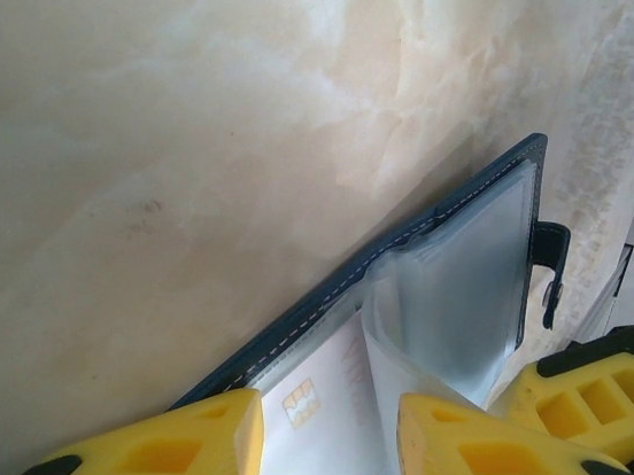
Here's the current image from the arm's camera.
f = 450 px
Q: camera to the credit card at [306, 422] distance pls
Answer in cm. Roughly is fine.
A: 11 cm
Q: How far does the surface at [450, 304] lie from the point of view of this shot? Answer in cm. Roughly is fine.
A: 14 cm
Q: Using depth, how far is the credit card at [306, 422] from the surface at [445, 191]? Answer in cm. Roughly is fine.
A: 8 cm
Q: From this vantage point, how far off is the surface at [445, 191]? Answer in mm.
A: 139 mm
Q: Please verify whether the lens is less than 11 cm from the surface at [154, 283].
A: Yes
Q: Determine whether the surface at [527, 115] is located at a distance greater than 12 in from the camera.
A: No
